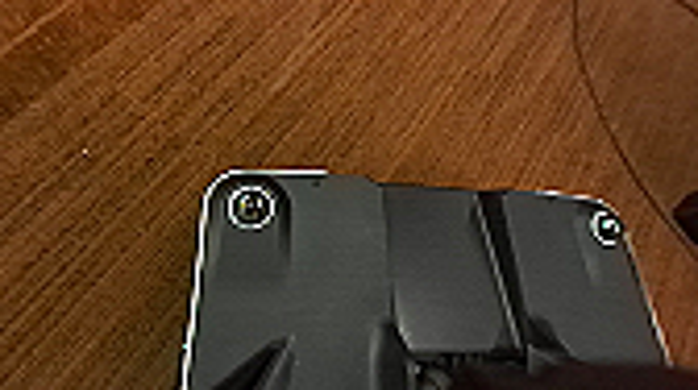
> The surface at 459,367: more than 0.73 m from the lens or not? (yes/no)
No.
> So which is further, the surface at 488,126 or the surface at 342,143?
For the surface at 488,126 versus the surface at 342,143, the deeper object is the surface at 488,126.
> Order the surface at 621,109 and the surface at 330,363 by distance to the camera: which is closest?
Of the surface at 621,109 and the surface at 330,363, the shallower in depth is the surface at 330,363.
